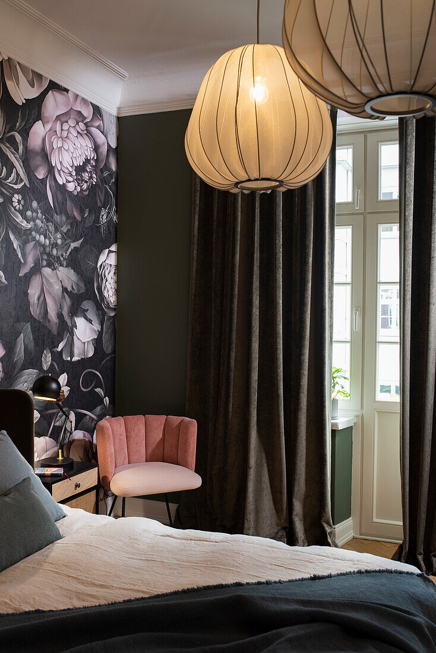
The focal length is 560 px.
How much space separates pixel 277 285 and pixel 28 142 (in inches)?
64.4

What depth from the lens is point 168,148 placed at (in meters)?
3.85

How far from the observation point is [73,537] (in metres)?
2.11

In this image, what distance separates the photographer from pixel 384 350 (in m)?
3.55

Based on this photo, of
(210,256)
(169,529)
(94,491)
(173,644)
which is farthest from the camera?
(210,256)

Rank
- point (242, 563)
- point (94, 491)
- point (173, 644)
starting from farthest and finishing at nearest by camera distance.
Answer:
point (94, 491)
point (242, 563)
point (173, 644)

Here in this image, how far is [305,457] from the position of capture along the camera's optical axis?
338 cm

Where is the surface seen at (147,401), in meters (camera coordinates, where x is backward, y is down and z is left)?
(-3.90, 0.52, 0.49)

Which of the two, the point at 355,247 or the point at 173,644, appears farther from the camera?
the point at 355,247

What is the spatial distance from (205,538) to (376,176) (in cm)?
251

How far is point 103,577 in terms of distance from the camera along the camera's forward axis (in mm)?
1768

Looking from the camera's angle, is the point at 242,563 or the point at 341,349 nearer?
the point at 242,563

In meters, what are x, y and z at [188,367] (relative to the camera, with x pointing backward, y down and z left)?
(-3.65, 0.27, 0.20)

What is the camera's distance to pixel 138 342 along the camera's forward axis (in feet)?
12.9

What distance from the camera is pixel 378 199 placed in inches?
140

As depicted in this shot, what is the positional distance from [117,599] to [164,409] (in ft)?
7.29

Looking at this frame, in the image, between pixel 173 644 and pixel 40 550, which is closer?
pixel 173 644

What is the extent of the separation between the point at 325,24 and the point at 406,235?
2.28m

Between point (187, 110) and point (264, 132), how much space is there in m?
2.34

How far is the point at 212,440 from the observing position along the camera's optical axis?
11.7ft

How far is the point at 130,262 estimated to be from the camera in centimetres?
396

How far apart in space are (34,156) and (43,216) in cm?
34

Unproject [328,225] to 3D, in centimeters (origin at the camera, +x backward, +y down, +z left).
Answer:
(-335, -60, -66)
